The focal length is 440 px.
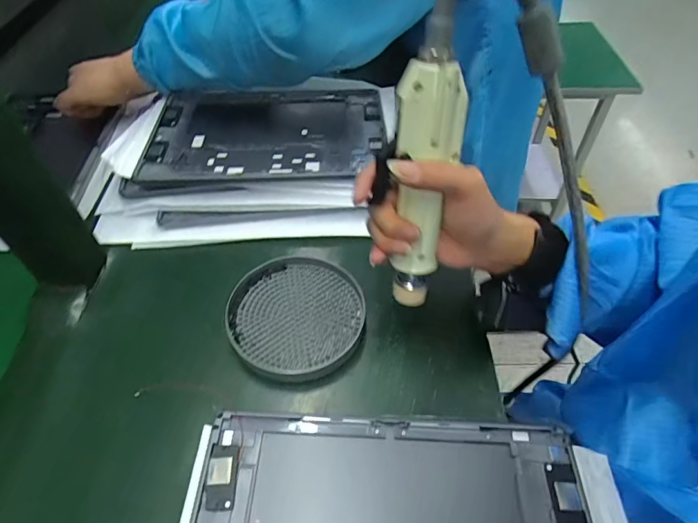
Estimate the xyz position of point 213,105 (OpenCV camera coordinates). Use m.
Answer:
(-0.162, -0.187, 0.523)

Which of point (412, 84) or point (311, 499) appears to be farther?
point (311, 499)

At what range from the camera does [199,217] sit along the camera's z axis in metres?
0.437

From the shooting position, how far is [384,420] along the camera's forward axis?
12.58 inches

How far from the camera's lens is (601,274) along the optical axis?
34.1cm

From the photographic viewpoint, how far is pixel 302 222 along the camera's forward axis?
438 mm

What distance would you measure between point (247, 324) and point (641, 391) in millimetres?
317

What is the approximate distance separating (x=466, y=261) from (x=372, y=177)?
96 millimetres

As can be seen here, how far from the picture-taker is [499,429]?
1.043ft

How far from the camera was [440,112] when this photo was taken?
0.885ft

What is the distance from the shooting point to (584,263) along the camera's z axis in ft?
1.071

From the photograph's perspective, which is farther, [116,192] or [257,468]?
[116,192]

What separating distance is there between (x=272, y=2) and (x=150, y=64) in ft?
0.563

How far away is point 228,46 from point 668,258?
0.446 meters

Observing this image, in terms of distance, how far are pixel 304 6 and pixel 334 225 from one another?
21.1cm

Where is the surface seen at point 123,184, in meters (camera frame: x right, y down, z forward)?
(-0.224, -0.077, 0.436)

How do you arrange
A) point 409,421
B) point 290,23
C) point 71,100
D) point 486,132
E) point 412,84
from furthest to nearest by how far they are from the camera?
1. point 486,132
2. point 71,100
3. point 290,23
4. point 409,421
5. point 412,84

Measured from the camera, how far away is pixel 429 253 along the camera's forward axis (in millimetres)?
321

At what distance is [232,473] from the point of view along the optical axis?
0.296 metres

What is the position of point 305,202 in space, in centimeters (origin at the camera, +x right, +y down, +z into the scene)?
(-4.4, -5.9, 43.8)

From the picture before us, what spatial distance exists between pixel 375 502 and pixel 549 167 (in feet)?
5.322

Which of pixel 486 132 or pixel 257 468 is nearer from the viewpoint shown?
pixel 257 468

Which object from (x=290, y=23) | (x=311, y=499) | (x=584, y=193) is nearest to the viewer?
(x=311, y=499)
